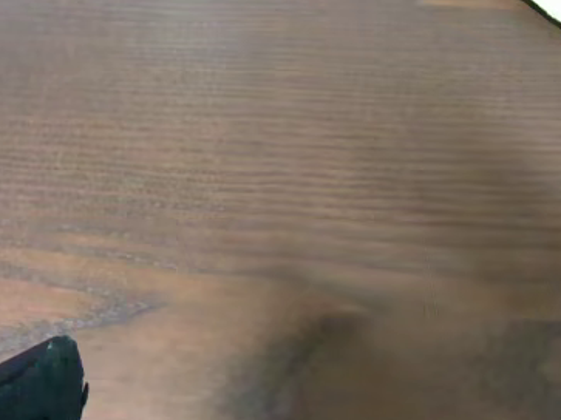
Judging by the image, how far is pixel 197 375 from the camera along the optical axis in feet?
0.596

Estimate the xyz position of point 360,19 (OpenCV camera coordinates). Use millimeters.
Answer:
(44, -103, 266)

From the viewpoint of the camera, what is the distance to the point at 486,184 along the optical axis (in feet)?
0.703

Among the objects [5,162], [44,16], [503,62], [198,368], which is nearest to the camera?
[198,368]

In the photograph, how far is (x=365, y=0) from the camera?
0.895 ft

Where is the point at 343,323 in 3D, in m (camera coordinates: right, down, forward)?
(0.024, 0.043, 0.188)

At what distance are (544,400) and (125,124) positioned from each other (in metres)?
0.207

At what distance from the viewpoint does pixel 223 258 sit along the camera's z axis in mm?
203

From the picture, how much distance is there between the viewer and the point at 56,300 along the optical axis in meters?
0.197

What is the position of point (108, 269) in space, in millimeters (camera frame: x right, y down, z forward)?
(-67, 23, 203)

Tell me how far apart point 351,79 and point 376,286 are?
0.353 ft

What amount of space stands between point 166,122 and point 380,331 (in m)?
0.134

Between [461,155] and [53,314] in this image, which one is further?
[461,155]

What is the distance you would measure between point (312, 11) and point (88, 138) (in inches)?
5.26

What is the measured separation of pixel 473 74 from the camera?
9.66 inches

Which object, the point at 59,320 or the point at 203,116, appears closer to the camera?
the point at 59,320

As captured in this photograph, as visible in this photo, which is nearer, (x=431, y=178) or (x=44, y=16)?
(x=431, y=178)

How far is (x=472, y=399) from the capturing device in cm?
17.3

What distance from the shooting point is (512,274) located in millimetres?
194

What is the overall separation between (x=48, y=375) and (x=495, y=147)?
0.202 m

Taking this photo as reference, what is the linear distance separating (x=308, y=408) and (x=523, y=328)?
0.086m

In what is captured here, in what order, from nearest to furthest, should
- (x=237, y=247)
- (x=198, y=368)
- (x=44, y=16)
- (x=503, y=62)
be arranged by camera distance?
(x=198, y=368), (x=237, y=247), (x=503, y=62), (x=44, y=16)

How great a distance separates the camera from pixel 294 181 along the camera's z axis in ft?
0.718
